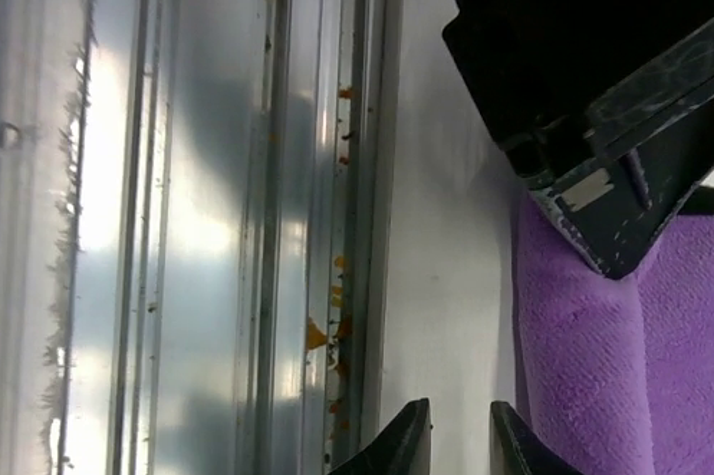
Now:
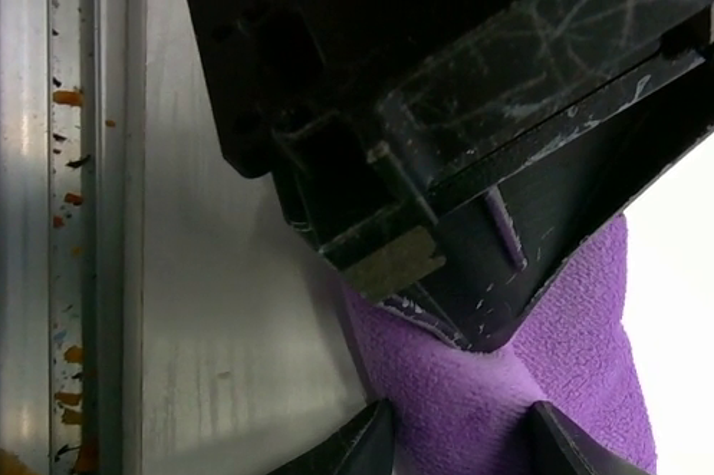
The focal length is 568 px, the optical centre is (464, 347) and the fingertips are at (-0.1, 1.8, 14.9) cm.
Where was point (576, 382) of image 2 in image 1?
[678, 334]
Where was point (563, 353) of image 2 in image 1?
[672, 308]
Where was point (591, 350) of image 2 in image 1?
[696, 312]
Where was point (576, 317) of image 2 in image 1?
[690, 283]
